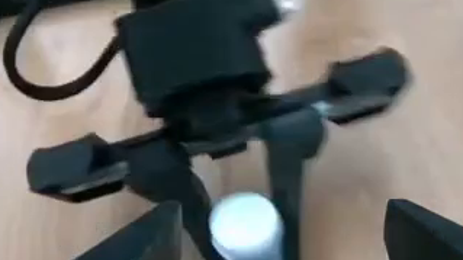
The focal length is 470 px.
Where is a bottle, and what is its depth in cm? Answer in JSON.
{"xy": [250, 243], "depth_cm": 18.3}
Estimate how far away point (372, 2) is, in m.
0.40
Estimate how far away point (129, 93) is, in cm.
36.3
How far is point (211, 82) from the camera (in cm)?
19.0
